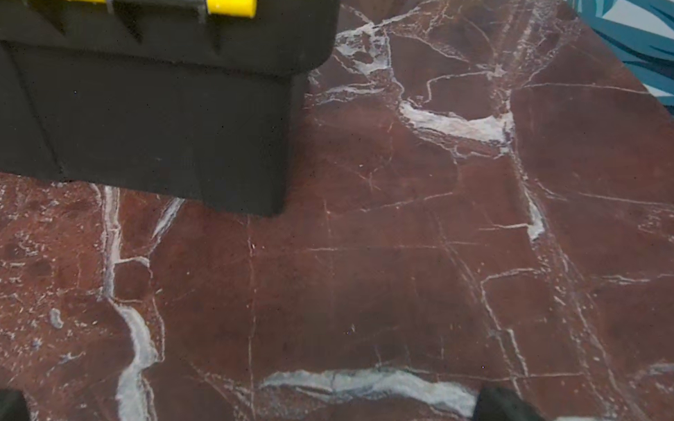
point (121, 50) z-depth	0.141 m.
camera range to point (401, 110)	0.298 m.
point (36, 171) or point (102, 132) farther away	Point (36, 171).
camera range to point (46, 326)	0.193 m.
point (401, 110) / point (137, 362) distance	0.200 m.
